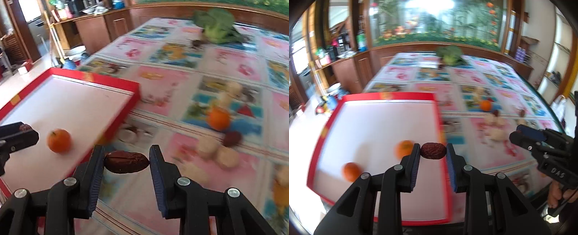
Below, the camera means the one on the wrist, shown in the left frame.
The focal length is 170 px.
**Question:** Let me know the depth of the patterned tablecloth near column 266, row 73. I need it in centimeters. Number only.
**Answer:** 27.8

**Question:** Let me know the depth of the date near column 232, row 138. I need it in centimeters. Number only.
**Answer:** 18.4

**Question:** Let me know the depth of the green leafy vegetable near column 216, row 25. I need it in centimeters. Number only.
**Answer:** 36.6

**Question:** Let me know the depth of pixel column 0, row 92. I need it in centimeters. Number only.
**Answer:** 215.9

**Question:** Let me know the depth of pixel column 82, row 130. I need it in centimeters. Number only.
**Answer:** 24.0

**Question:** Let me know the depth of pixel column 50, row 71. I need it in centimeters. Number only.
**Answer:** 35.7

